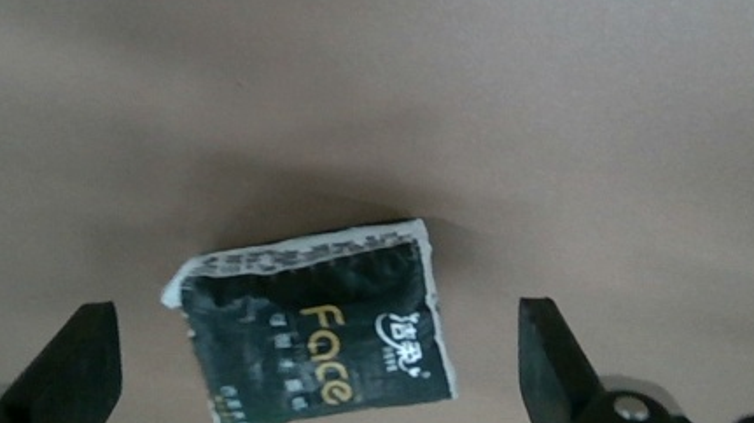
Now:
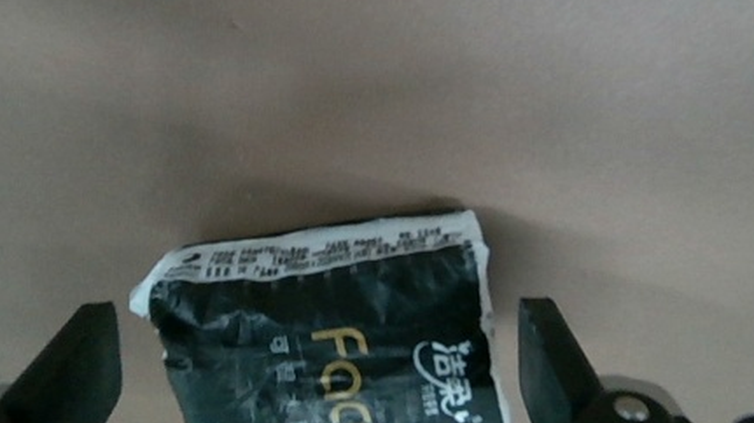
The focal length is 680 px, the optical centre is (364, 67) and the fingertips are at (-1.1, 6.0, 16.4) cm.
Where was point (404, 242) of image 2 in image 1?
[370, 242]
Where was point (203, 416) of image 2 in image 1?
[222, 379]
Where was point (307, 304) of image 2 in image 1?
[298, 289]
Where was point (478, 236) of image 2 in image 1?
[424, 236]
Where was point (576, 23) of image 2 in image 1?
[494, 76]
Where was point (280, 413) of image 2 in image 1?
[279, 373]
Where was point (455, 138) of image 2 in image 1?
[407, 164]
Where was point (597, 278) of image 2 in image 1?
[524, 271]
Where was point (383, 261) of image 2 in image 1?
[354, 256]
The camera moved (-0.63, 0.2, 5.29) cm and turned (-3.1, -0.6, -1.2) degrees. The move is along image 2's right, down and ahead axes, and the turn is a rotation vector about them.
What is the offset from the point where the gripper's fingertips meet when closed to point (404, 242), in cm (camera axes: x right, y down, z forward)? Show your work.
Same point in image 1: (370, 242)
Lens distortion: small
With the camera's turn undone = (370, 242) rotated by (3.1, 0.6, 1.2) degrees = (374, 203)
Disparity in y = 203 - 242 = -39 px
Pixels from centre = 203 - 67 = 136 px
Depth = (focal length * move down - pixels from centre * move ahead) / disparity = (680 * 0.2 - 136 * 5.29) / (-39) = (136 - 719.44) / (-39) = -583.44 / (-39) = 15.0 cm
Right of the camera = (x - centre x) * depth / focal length = (404 - 364) * 15.0 / 680 = 0.9 cm
Down from the camera = (y - centre y) * depth / focal length = (242 - 67) * 15.0 / 680 = 3.9 cm
From the fingertips = (right, down, depth) - fingertips = (0.9, 3.9, 15.0) - (-1.1, 6.0, 16.4) = (2.0, -2.1, -1.4) cm
Would the fingertips close on that exact spot? no
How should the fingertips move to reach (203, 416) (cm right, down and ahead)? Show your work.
Same point in image 1: (222, 379)
Lens distortion: small
With the camera's turn undone = (222, 379) rotated by (3.1, 0.6, 1.2) degrees = (227, 332)
Disparity in y = 332 - 416 = -84 px
Pixels from centre = 332 - 67 = 265 px
Depth = (focal length * move down - pixels from centre * move ahead) / disparity = (680 * 0.2 - 265 * 5.29) / (-84) = (136 - 1401.85) / (-84) = -1265.85 / (-84) = 15.1 cm
Right of the camera = (x - centre x) * depth / focal length = (203 - 364) * 15.1 / 680 = -3.6 cm
Down from the camera = (y - centre y) * depth / focal length = (416 - 67) * 15.1 / 680 = 7.7 cm
From the fingertips = (right, down, depth) - fingertips = (-3.6, 7.7, 15.1) - (-1.1, 6.0, 16.4) = (-2.5, 1.7, -1.3) cm
Would the fingertips close on that exact spot? maybe
